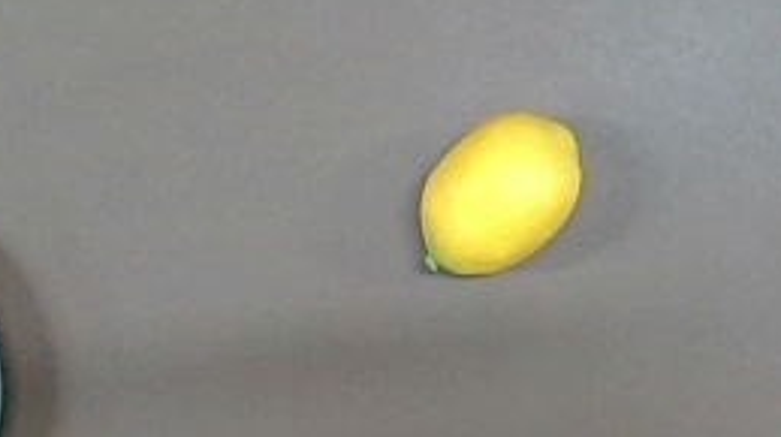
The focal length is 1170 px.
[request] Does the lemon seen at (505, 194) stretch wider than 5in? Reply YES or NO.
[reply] NO.
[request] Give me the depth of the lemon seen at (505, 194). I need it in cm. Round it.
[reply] 53
